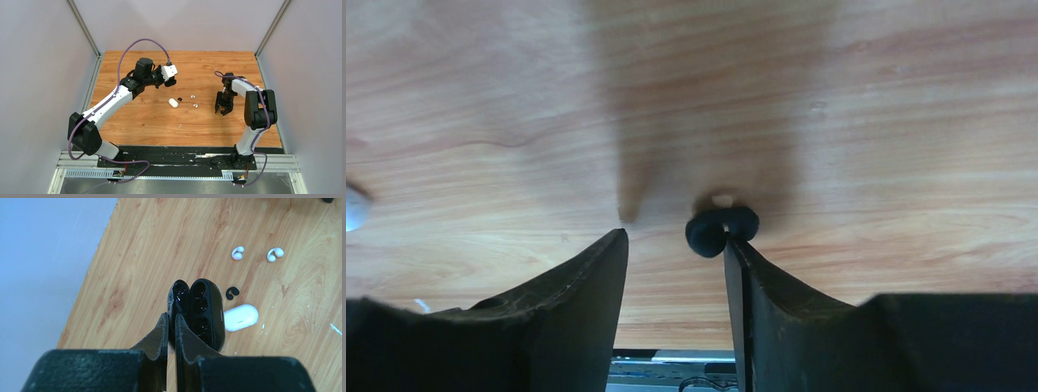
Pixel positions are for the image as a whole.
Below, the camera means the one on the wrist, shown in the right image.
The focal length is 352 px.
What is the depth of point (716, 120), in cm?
10.2
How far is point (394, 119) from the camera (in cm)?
11.2
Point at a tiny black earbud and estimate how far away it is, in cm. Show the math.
Position in the image: (720, 228)
Edge pixels: (688, 243), (754, 212)
Span in the image = √((754 - 688)² + (243 - 212)²) = 73 px
Real span ≈ 3.0 cm
Depth = focal length × real span / span in the image = 352 × 3.0 / 73 = 14.5 cm
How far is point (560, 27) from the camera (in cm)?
8.3
